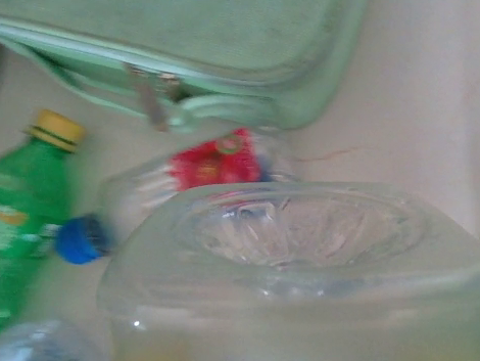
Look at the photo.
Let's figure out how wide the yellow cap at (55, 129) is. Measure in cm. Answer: 1.9 cm
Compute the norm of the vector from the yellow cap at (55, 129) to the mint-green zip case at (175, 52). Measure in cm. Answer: 11.5 cm
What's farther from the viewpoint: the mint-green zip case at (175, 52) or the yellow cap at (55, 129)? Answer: the yellow cap
